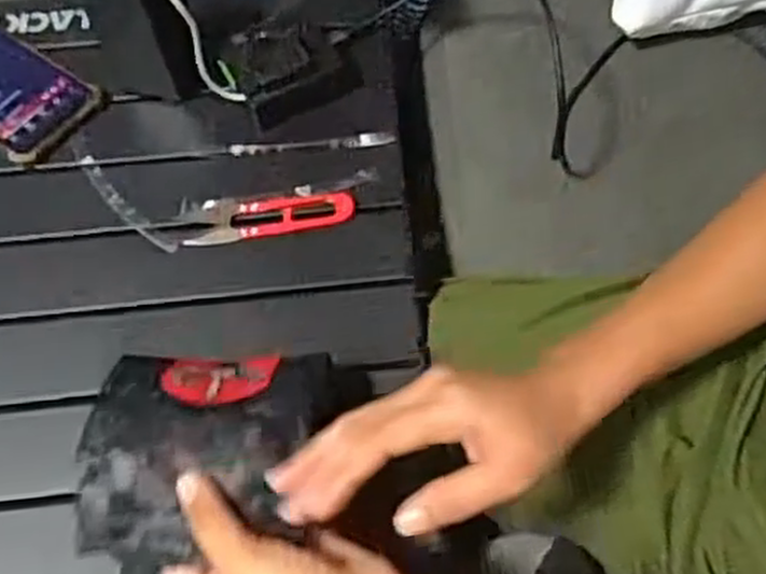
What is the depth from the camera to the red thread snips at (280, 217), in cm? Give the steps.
Edges: (184, 233), (357, 207)
Physical span across the line of sight ≈ 12.2 cm
Span in the image = √((357 - 184)² + (233 - 207)²) = 175 px
Focal length ≈ 860 px
Depth = focal length · physical span / span in the image = 860 · 12.2 / 175 = 60.0 cm
